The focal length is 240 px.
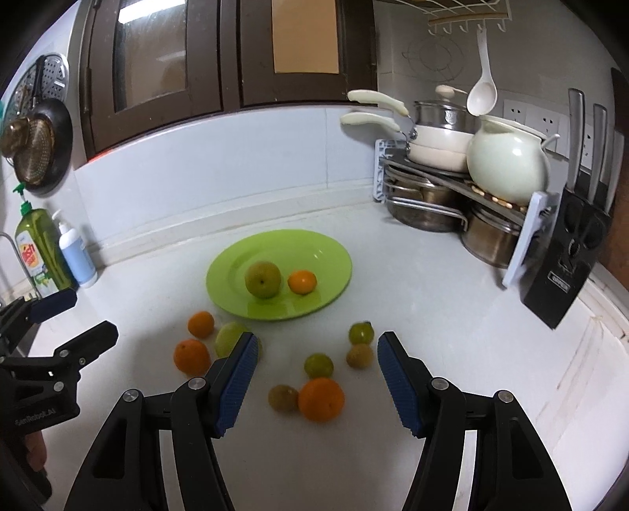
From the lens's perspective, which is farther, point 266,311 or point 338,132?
point 338,132

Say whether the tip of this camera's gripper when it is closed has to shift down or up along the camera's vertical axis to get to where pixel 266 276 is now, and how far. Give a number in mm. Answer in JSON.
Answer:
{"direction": "up", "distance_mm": 28}

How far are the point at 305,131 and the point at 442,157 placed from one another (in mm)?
293

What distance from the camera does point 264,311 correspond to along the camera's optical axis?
0.289m

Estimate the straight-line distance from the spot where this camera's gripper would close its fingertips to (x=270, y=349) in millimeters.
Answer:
154

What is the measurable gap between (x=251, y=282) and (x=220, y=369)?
0.223 metres

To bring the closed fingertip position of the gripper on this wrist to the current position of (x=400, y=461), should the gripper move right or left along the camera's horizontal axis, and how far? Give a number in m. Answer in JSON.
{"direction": "right", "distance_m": 0.070}

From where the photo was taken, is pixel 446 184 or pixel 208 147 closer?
pixel 446 184

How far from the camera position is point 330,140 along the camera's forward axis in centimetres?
49.9

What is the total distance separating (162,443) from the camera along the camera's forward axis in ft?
0.510

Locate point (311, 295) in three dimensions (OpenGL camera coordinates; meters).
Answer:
(-0.009, -0.034, -0.316)

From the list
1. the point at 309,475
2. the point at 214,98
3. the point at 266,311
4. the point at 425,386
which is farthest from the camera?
the point at 214,98

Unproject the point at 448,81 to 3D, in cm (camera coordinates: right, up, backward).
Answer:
(30.2, 43.7, -37.0)

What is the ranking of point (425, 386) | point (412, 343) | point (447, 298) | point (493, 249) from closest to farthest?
point (425, 386), point (412, 343), point (447, 298), point (493, 249)

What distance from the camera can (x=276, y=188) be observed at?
52.2cm

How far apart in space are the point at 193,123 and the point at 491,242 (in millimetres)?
615

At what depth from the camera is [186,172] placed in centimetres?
42.1

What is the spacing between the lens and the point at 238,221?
20.21 inches

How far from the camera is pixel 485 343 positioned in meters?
0.243

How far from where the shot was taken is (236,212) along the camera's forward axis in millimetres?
501

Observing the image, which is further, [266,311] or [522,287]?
[522,287]

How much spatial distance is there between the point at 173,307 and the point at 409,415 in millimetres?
352

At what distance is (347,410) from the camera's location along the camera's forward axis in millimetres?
200

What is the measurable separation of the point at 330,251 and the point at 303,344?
17.5 cm

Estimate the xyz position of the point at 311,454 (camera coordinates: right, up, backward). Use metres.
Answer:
(-0.006, -0.160, -0.165)

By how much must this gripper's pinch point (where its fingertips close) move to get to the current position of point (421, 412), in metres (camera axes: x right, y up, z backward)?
(0.032, -0.010, 0.066)

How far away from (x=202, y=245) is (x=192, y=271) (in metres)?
0.097
